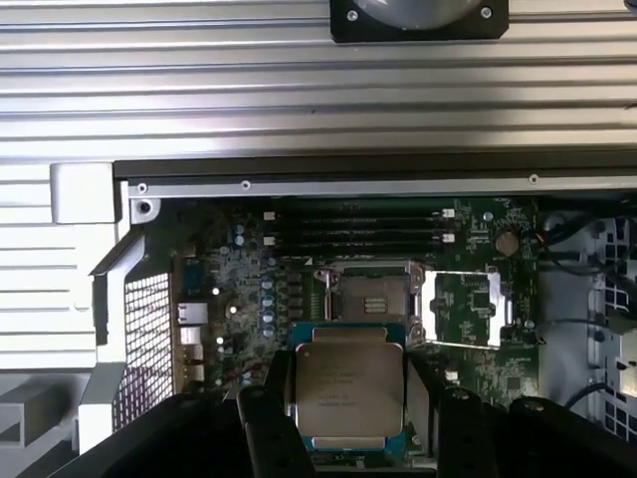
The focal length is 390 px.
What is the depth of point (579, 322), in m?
0.354
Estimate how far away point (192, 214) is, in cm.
27.7
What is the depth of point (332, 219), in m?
0.336
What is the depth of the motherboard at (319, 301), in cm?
33.1
